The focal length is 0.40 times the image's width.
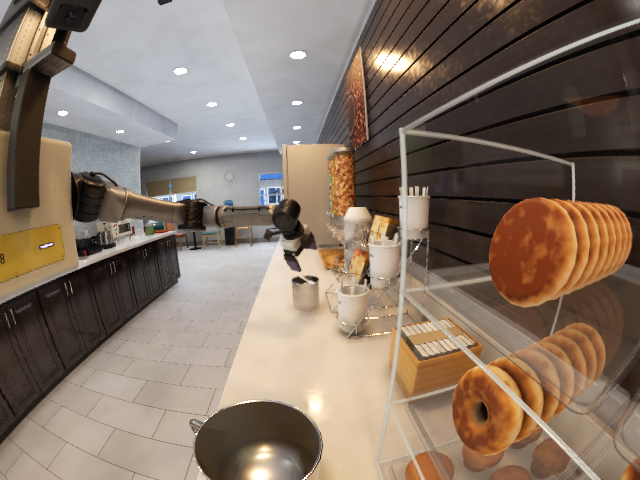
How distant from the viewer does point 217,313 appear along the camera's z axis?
2.861 metres

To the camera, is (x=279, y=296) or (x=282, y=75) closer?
(x=279, y=296)

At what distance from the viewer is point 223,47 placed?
174.5cm

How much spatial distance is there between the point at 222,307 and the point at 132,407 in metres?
1.892

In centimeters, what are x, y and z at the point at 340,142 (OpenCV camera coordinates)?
(19.3, -91.7, 226.4)

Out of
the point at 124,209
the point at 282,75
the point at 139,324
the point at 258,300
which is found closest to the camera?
the point at 124,209

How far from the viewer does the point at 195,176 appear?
7.166m

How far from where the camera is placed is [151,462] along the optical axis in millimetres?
799

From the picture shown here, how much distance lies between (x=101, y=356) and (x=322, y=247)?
2465 mm

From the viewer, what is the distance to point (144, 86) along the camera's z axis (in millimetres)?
2072

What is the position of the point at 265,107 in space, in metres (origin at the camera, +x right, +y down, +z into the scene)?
(-0.682, -1.659, 2.835)

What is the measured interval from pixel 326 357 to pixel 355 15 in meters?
1.796

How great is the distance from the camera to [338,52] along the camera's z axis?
63.78 inches

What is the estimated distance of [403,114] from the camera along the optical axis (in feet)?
2.936

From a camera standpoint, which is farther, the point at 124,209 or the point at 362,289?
the point at 362,289

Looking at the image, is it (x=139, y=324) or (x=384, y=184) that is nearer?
(x=384, y=184)

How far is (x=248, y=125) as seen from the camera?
444.6 centimetres

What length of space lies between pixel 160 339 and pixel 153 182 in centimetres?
689.0

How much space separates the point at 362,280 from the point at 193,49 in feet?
7.942

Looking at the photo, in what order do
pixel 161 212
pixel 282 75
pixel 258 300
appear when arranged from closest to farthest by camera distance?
1. pixel 161 212
2. pixel 258 300
3. pixel 282 75

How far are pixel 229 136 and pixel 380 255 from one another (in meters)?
5.441

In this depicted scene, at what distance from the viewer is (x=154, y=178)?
23.180ft

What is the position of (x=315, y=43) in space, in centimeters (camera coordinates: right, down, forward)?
(-3.3, -144.8, 148.1)
